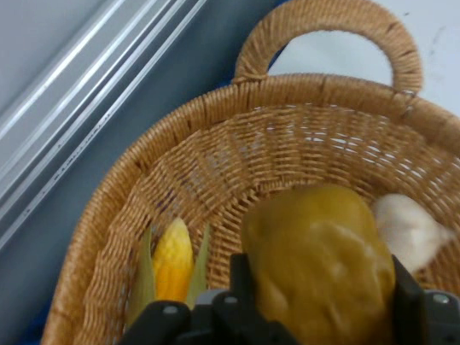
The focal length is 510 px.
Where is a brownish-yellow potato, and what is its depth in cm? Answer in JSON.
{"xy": [322, 268], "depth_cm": 15.1}
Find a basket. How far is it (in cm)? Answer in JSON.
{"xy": [236, 153], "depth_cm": 36.7}
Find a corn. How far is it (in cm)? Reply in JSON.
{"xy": [174, 259], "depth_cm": 33.7}
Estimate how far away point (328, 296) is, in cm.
14.9
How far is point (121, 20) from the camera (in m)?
0.443
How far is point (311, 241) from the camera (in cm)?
15.4
